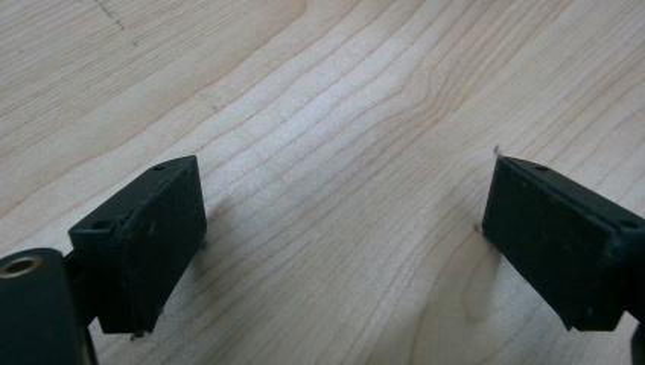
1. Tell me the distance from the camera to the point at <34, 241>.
about 97 mm
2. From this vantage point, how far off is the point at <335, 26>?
about 133 mm
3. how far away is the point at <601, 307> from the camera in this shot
about 62 mm
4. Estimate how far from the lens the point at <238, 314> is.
about 90 mm
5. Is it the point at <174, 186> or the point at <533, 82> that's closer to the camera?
the point at <174, 186>
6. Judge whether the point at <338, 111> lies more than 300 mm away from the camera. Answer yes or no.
no
